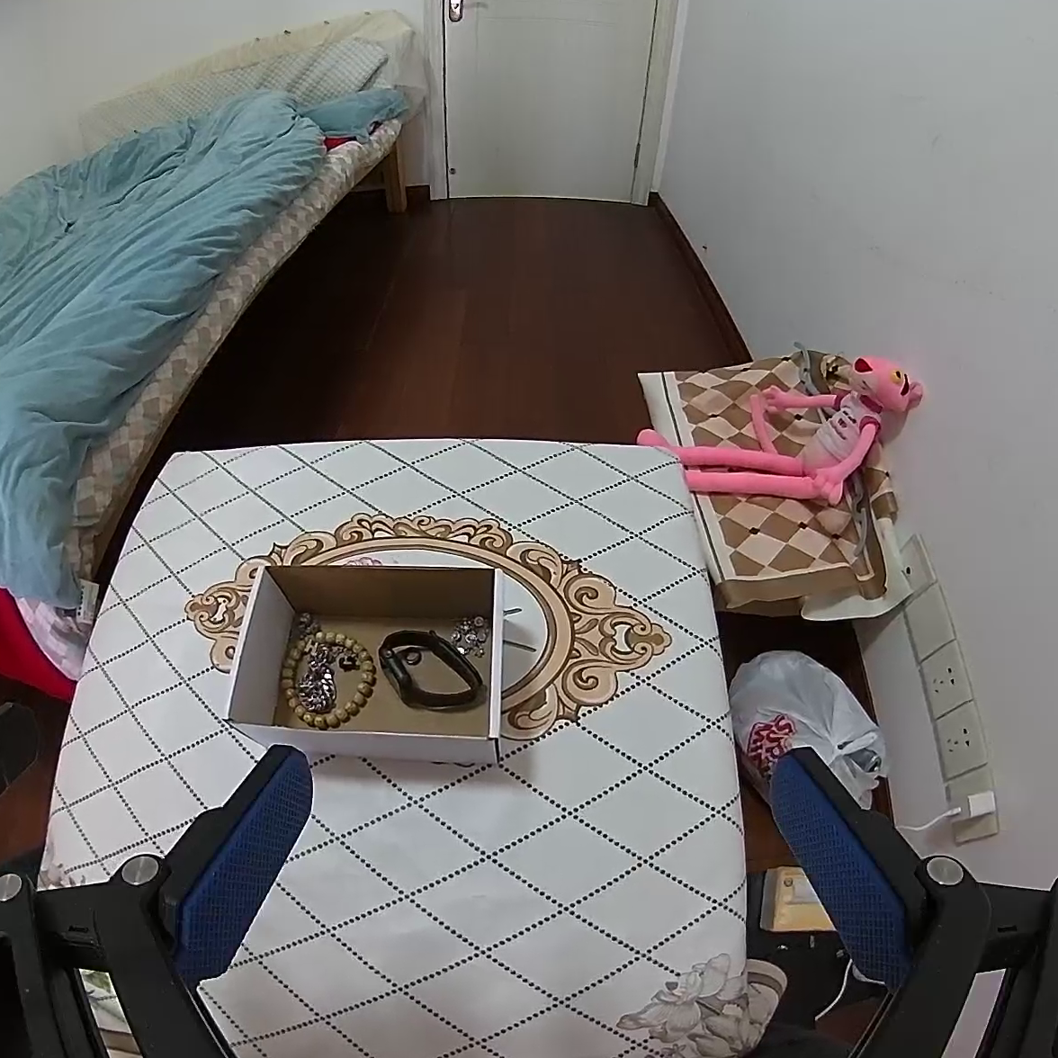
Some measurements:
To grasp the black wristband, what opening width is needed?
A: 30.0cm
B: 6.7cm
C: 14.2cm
B
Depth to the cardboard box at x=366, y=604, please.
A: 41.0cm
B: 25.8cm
A
